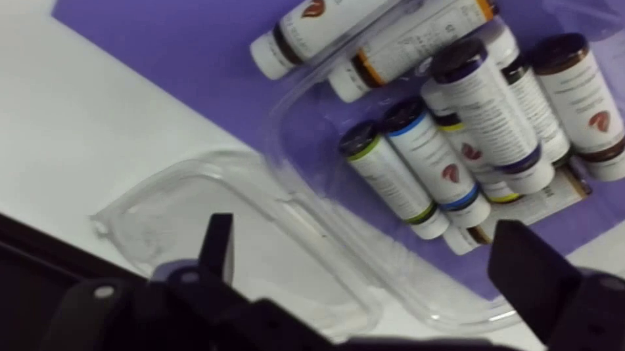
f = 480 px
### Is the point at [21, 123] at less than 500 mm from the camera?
yes

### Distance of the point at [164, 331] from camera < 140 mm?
yes

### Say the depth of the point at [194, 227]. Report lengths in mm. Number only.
325

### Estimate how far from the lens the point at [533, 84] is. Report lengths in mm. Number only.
234

